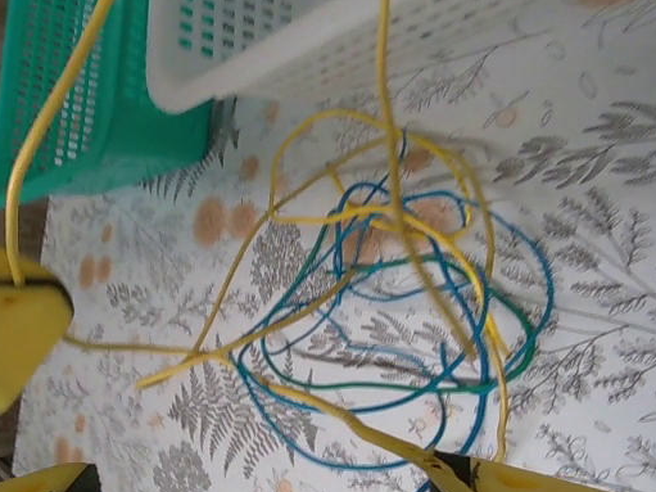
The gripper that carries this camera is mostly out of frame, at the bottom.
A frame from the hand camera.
1. How far ahead along the tool axis is the white basket at (272, 41) from the TCP? [m]
0.17 m ahead.
2. How far is the teal basket at (109, 139) from where the fingertips are? [m]
I'd put it at 0.28 m.
3. To get the tool pointing straight at the white basket at (272, 41), which way do I go and by how much? [m]
0.00 m right and 0.08 m up to line up with the white basket at (272, 41).
